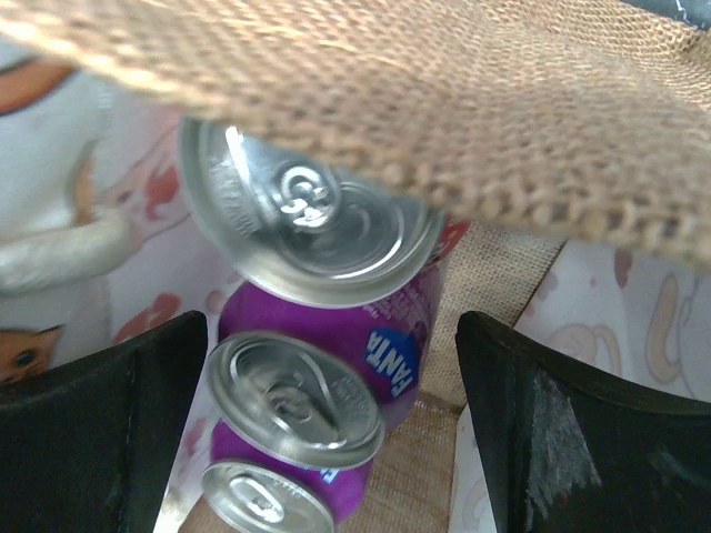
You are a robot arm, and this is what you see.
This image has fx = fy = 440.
### what depth is the spot at pixel (261,343) at
113 mm

### How far does the camera sit from the spot at pixel (536,350)?
105 mm

### What's the z-distance of the spot at pixel (552,379) from the camera?
87 mm

### What's farther from the viewpoint: the spot at pixel (114,496) or the spot at pixel (408,412)?
the spot at pixel (408,412)

### What's the camera depth reading for the spot at pixel (409,278)?
85 mm

